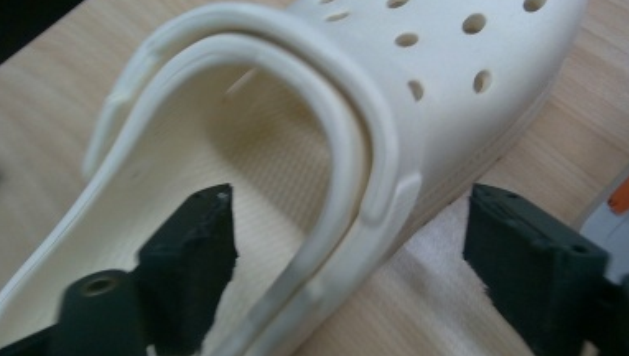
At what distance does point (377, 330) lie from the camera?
14.4 cm

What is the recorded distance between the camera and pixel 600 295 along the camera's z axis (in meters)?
0.06

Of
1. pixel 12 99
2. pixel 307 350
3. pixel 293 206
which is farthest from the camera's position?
pixel 12 99

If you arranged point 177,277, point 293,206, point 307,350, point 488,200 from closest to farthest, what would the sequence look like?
point 177,277 < point 488,200 < point 307,350 < point 293,206

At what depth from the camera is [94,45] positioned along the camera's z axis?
220 mm

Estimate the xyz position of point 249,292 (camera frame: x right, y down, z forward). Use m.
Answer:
(-0.029, 0.050, 0.157)

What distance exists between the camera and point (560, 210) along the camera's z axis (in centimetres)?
14.8

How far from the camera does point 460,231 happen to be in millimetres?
151

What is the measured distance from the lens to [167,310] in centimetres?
6.7

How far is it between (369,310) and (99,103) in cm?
18.4

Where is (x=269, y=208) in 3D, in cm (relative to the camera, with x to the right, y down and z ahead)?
(-2.1, 1.4, 16.8)

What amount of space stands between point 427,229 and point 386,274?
0.086 feet

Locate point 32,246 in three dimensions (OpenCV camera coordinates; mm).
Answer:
(-144, 35, 182)

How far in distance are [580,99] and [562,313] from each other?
0.14 metres

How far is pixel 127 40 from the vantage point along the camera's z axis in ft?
0.71

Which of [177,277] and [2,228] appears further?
[2,228]

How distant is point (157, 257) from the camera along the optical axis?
0.215ft

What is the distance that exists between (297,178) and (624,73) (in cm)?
15.9

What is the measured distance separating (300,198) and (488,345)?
0.10 m

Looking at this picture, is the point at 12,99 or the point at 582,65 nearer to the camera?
the point at 582,65

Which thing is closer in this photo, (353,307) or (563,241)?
(563,241)

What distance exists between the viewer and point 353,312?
148mm

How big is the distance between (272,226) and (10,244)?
0.14m
